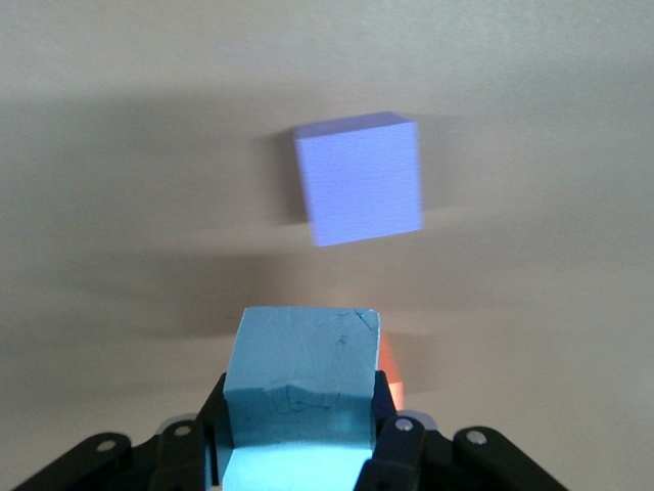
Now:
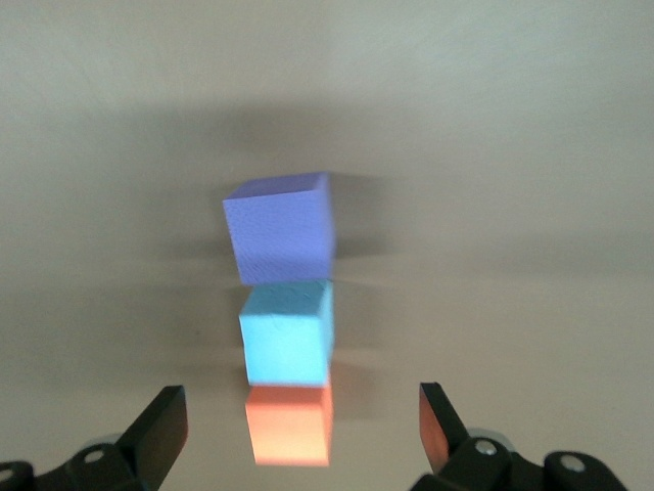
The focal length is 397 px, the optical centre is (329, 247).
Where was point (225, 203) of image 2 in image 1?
[298, 143]
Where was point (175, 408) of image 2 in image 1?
on the gripper
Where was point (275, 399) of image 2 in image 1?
hidden
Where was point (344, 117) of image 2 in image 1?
[417, 42]
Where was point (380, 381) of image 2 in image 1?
[438, 351]
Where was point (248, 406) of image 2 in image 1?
hidden
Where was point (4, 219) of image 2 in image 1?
out of view
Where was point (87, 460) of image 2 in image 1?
on the gripper
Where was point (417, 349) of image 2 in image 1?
[479, 312]
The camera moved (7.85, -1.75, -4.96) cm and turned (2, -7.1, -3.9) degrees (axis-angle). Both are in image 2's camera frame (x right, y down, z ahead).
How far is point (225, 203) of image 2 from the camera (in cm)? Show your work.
Same point in image 1: (298, 143)
Lens distortion: small
Corrected for the turn = (298, 143) rotated by (-2, 7.1, 3.9) degrees = (354, 158)
Disparity in x = 354 - 225 = 129 px
Pixels from centre = 354 - 329 = 25 px
Depth = (focal length * move right - pixels from centre * move ahead) / disparity = (397 * 7.85 - 25 * (-4.96)) / 129 = (3116.45 - (-124)) / 129 = 3240.45 / 129 = 25.1 cm
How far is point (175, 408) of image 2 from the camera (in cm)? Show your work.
Same point in image 1: it moves with the camera, so can't triangulate
Depth by eye ≈ 14.0 cm
